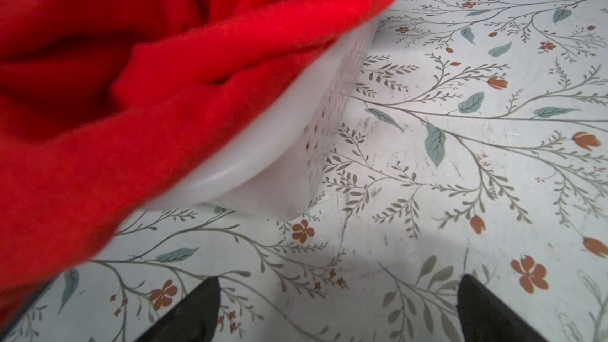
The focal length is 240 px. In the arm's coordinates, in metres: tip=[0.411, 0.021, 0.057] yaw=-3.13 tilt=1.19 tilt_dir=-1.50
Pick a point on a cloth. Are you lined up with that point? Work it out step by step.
Cloth: pixel (186, 20)
Going straight down, the gripper lands at: (348, 314)
Error right in the image ≈ -0.028 m
Error up in the image ≈ 0.045 m
Image right, in the arm's axes = (cos(yaw), sin(yaw)) = (cos(-3.13), sin(-3.13)) = (-1.000, -0.012)
Image up, in the arm's axes = (-sin(yaw), cos(yaw)) = (0.012, -1.000)
Move = error right × image right + error up × image up = -0.028 × (-1.000, -0.012) + 0.045 × (0.012, -1.000) = (0.029, -0.045) m
New position = tip + move = (0.411, 0.021) + (0.029, -0.045) = (0.440, -0.024) m
Distance to move = √(0.029² + (-0.045)²) = 0.054 m
Lined up (within 0.02 m)? 0.054 ≥ 0.02, so no
